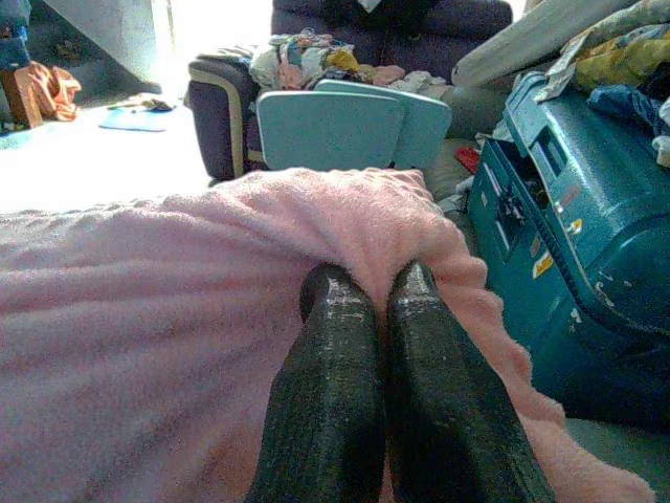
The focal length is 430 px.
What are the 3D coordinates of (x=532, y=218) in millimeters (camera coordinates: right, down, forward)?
(296, -44, 647)

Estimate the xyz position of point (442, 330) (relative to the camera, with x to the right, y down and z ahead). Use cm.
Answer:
(1.7, 1.3, 6.9)

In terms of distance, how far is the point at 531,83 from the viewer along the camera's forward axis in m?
0.835

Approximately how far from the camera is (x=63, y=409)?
8.8cm

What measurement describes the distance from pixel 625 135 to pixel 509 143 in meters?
0.345

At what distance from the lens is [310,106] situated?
3.390ft

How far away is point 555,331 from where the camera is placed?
509 millimetres

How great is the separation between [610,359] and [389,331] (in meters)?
0.496

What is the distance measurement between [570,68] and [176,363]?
84.6 centimetres

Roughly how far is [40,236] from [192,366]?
0.067 m

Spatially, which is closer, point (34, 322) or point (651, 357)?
point (34, 322)

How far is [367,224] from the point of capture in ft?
0.314

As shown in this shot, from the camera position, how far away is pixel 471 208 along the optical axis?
3.226ft

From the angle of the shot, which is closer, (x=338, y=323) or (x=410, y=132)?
(x=338, y=323)

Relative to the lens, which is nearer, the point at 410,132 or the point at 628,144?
the point at 628,144

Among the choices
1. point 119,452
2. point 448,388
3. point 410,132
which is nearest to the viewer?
point 448,388

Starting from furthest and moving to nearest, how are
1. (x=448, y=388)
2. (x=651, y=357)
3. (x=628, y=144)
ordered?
1. (x=628, y=144)
2. (x=651, y=357)
3. (x=448, y=388)

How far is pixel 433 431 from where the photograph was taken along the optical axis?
5.7 cm

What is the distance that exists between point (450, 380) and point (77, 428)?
0.246 ft

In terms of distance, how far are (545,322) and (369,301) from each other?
0.526m

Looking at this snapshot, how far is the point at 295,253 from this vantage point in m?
0.104

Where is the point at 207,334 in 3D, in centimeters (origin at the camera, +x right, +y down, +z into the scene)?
(-3.1, 2.1, 10.2)

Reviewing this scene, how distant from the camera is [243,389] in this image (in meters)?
0.099
